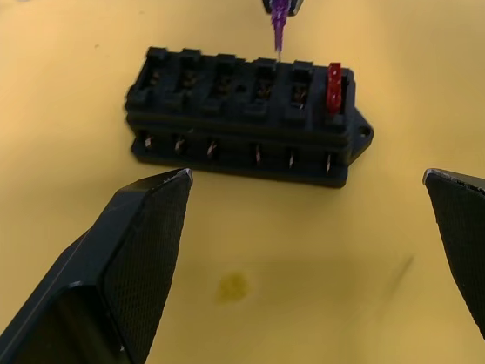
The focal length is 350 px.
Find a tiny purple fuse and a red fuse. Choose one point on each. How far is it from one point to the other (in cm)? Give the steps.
Tiny purple fuse: at (279, 11), depth ≈ 11.1 cm
Red fuse: at (333, 72), depth ≈ 13.2 cm
Difference in the image plane ≈ 2.6 cm
Depth difference = 13.2 - 11.1 = 2.1 cm
Straight-line distance = √(difference in the image plane² + depth difference²) = √(2.6² + 2.1²) = 3.3 cm
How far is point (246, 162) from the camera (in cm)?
14.3
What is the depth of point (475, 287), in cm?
7.7
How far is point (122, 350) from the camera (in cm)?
6.1
